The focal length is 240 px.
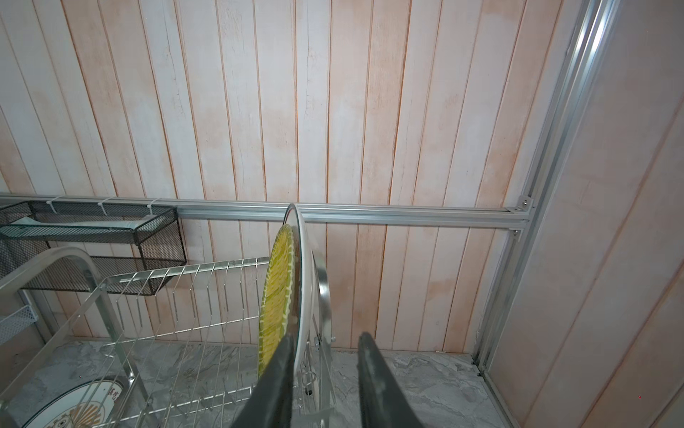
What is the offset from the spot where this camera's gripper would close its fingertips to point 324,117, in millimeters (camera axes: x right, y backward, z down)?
(0, -395, -228)

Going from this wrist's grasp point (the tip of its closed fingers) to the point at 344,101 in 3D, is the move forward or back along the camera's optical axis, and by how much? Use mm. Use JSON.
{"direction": "forward", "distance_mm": 383}

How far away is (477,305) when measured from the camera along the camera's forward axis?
61.0 centimetres

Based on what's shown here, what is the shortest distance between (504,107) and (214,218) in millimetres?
650

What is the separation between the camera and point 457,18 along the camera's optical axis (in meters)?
0.418

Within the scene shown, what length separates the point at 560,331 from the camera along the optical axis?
446 mm

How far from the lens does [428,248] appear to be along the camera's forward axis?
1.868 feet

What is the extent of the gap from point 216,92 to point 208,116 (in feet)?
0.161

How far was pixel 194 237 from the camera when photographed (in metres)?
0.588

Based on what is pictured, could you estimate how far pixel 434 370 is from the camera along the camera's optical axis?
0.590 m

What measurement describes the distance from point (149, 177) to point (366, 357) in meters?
0.630

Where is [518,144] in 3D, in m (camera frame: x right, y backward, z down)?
(0.387, -0.475, -0.123)

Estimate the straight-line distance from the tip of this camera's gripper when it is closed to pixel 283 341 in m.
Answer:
0.019

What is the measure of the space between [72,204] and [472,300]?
95.7cm

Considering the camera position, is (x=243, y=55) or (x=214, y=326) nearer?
(x=243, y=55)

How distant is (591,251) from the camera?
400mm

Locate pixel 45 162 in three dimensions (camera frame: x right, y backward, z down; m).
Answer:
(-0.624, -0.531, -0.101)

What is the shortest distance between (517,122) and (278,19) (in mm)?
490

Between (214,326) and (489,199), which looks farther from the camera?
(214,326)

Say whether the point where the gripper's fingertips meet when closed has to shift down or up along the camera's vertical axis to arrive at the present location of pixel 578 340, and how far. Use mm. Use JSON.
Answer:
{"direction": "down", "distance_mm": 160}

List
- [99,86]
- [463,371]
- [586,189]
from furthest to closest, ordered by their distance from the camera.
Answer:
1. [463,371]
2. [99,86]
3. [586,189]

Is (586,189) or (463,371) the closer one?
(586,189)

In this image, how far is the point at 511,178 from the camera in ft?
1.639

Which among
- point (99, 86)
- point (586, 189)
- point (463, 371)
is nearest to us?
point (586, 189)

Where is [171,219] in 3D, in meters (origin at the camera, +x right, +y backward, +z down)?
(-0.324, -0.505, 0.018)

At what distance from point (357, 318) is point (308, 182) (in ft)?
1.207

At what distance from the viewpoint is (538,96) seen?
0.444 metres
